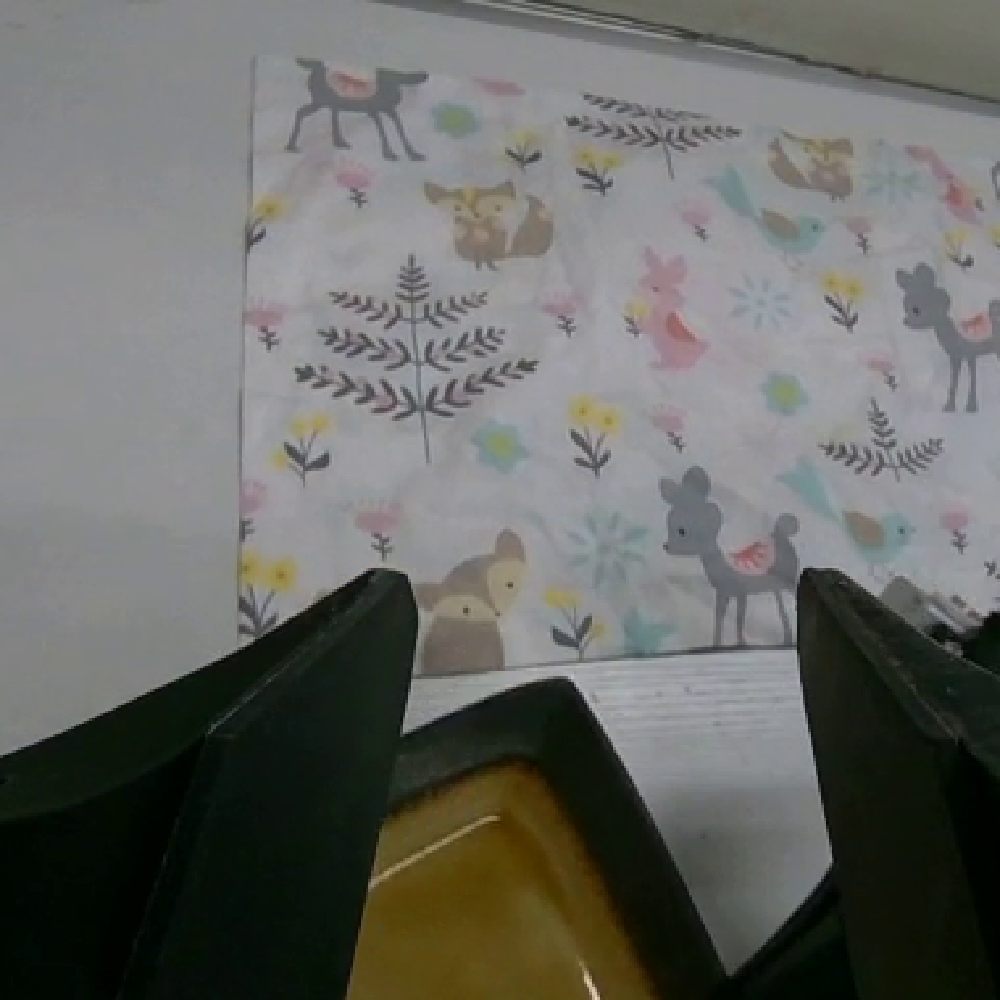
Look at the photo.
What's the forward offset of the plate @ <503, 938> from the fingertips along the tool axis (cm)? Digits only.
2.6

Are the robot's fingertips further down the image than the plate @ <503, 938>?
no

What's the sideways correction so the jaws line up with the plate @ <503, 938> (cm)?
left 4.5

